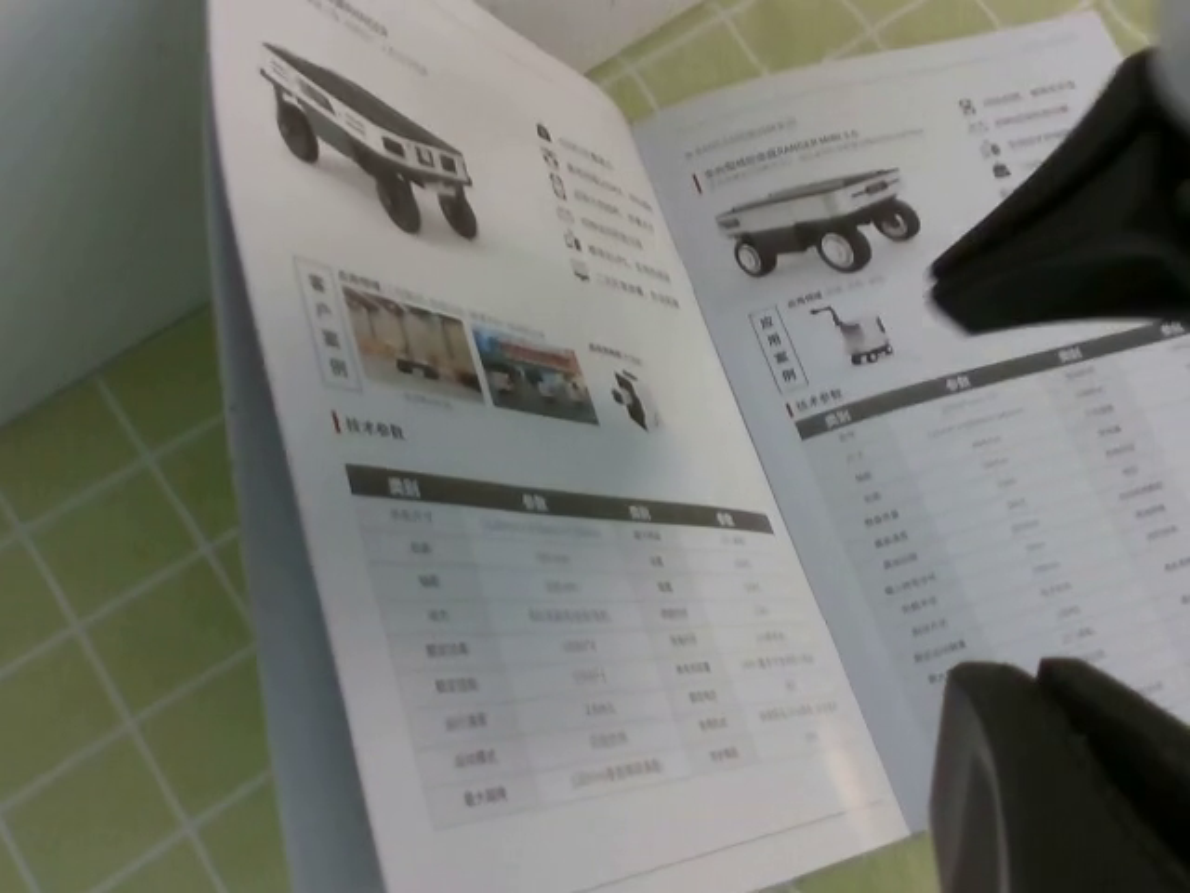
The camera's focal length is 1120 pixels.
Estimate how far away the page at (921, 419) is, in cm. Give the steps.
Actual size ≈ 17.4 cm
Opposite edges: (768, 479), (1163, 325)
Apparent size = √((1163 - 768)² + (479 - 325)²) = 424 px
Depth = focal length × actual size / apparent size = 1120 × 17.4 / 424 = 46.0 cm
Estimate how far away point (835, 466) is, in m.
0.425
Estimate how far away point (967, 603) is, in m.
0.403
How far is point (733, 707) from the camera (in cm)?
34.0
